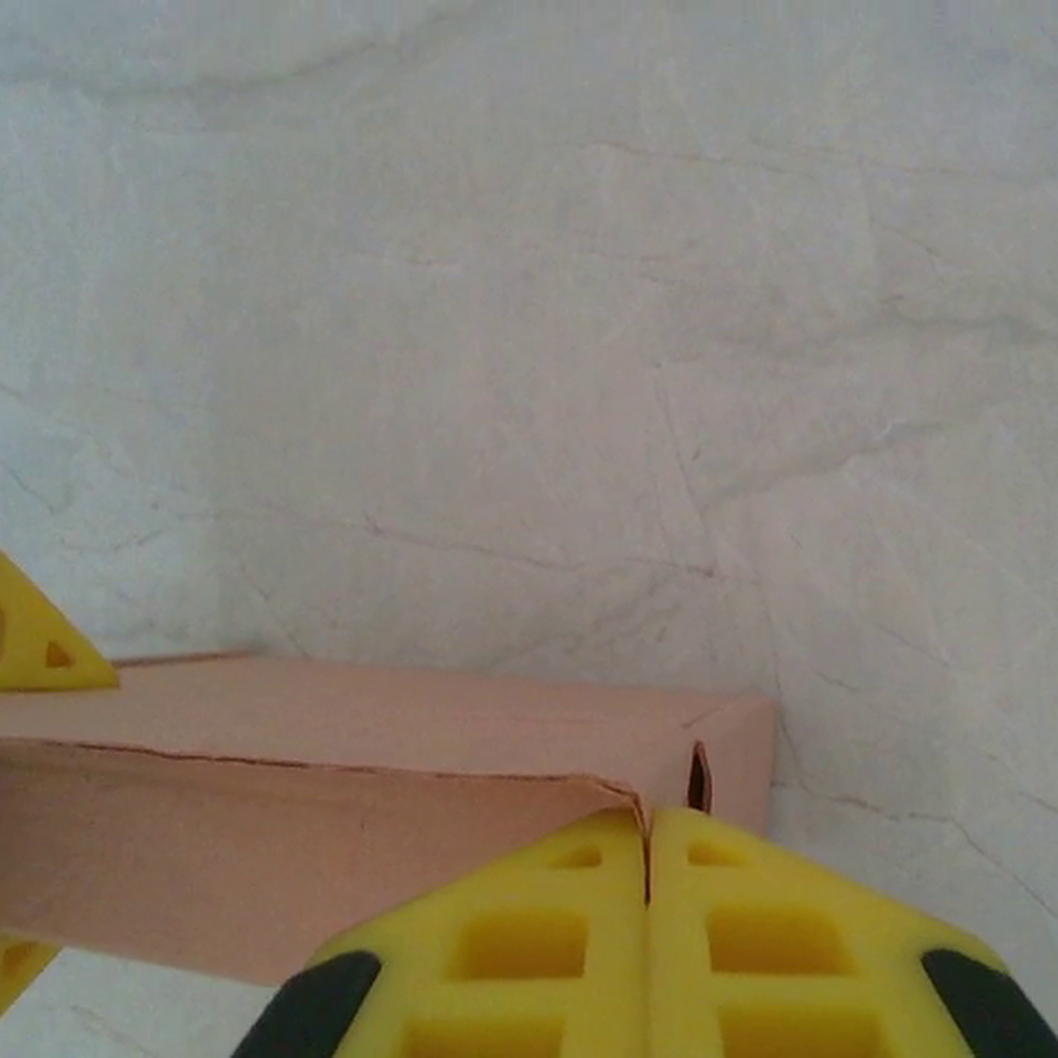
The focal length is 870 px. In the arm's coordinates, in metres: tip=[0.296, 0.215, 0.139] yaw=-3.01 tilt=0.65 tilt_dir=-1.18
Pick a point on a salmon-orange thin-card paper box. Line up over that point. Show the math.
Salmon-orange thin-card paper box: at (214, 814)
Going straight down, the gripper lands at: (744, 756)
Error right in the image ≈ -0.065 m
Error up in the image ≈ 0.001 m
Image right, in the arm's axes = (cos(yaw), sin(yaw)) = (cos(-3.01), sin(-3.01)) = (-0.991, -0.131)
Image up, in the arm's axes = (-sin(yaw), cos(yaw)) = (0.131, -0.991)
Move = error right × image right + error up × image up = -0.065 × (-0.991, -0.131) + 0.001 × (0.131, -0.991) = (0.065, 0.008) m
Target = tip + move = (0.296, 0.215) + (0.065, 0.008) = (0.361, 0.223) m
Length of the move = √(0.065² + 0.008²) = 0.065 m
Already lined up (within 0.02 m)? 0.065 ≥ 0.02, so no
